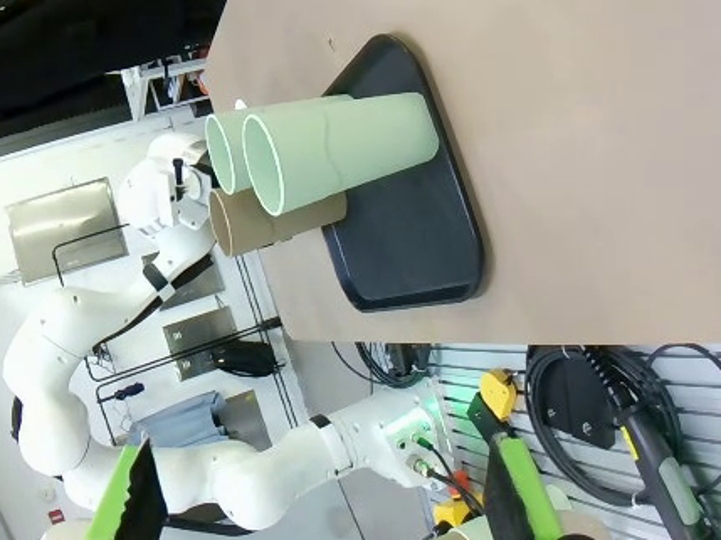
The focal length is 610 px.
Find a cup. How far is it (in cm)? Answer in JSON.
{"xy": [313, 152], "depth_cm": 47.3}
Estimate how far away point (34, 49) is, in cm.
207.8
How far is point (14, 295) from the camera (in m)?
3.805
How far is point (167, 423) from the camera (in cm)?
387.5
